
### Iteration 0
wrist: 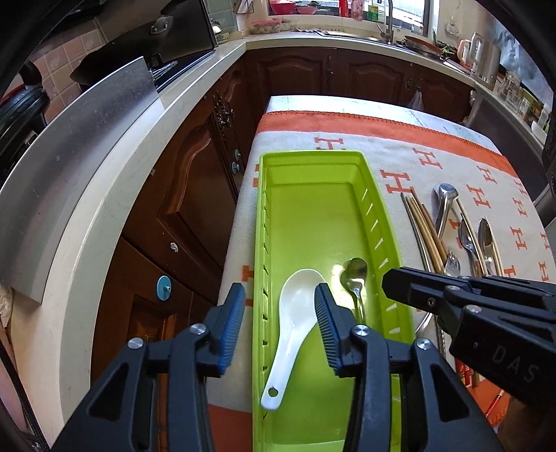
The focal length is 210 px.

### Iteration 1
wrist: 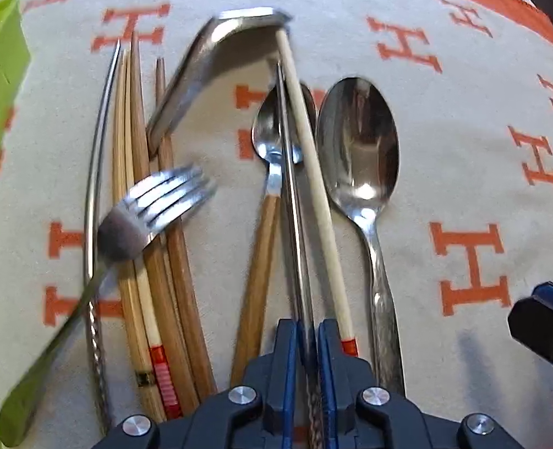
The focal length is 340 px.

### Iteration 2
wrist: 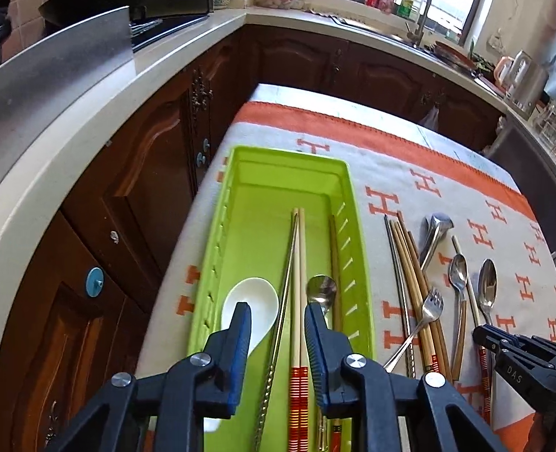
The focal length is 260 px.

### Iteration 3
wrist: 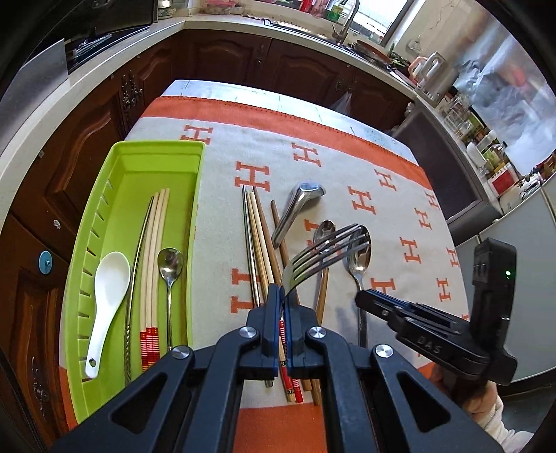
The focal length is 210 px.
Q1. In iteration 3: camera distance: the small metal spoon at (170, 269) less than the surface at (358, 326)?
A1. Yes

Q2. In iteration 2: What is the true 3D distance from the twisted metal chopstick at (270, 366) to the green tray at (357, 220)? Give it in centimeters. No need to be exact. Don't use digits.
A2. Thirteen centimetres

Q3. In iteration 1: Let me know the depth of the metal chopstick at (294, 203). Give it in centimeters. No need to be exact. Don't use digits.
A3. Fourteen centimetres

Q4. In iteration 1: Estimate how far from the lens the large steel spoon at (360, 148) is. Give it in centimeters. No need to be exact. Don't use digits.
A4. Fourteen centimetres

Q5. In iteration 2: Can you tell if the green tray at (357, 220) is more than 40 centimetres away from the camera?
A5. No

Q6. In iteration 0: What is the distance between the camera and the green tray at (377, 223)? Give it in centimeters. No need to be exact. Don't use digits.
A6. Nineteen centimetres

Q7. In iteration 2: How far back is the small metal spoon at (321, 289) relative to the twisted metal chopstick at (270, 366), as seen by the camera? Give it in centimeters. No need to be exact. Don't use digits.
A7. Three centimetres

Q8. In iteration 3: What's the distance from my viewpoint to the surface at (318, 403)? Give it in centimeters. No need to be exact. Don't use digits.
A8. Seventeen centimetres

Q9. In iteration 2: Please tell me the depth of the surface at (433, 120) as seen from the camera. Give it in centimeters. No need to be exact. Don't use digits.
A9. Eighty-four centimetres

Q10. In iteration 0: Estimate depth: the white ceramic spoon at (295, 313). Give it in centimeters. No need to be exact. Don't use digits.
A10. Seventeen centimetres

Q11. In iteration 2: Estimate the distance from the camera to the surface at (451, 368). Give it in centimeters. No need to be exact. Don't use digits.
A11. Nineteen centimetres

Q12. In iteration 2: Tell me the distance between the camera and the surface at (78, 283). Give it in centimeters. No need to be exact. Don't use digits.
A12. Twenty-two centimetres

